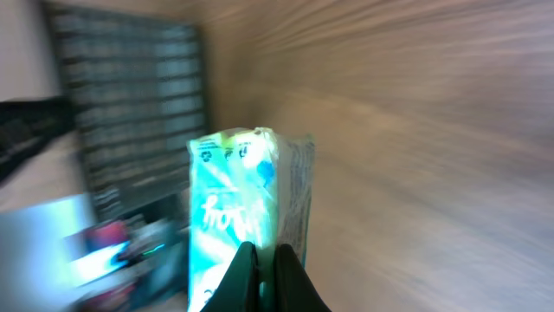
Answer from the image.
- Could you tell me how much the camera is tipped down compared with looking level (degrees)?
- 32°
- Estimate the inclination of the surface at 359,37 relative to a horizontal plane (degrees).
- 0°
